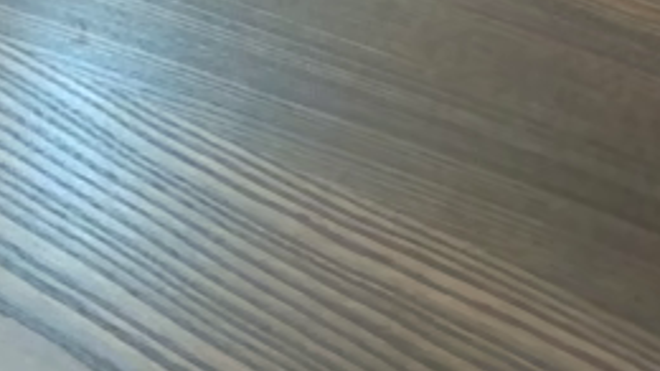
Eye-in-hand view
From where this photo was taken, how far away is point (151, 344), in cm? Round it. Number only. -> 35
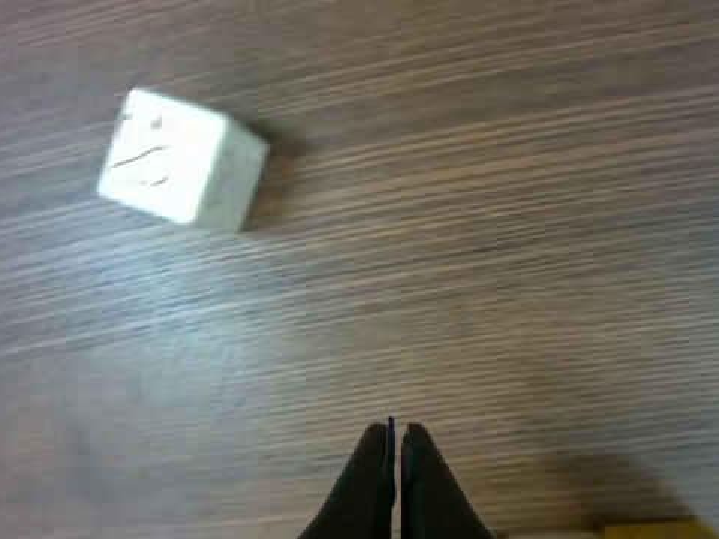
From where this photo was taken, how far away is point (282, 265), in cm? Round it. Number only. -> 16
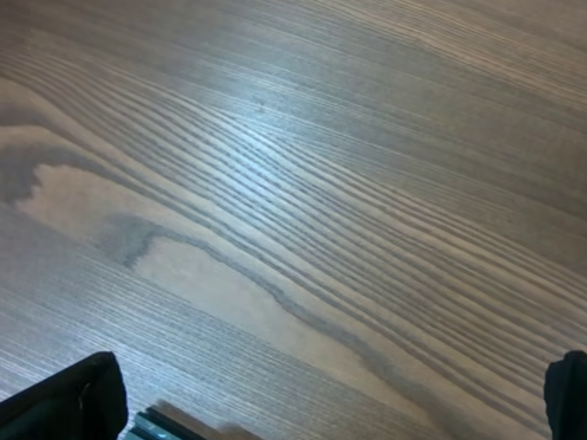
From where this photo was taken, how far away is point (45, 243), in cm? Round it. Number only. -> 41
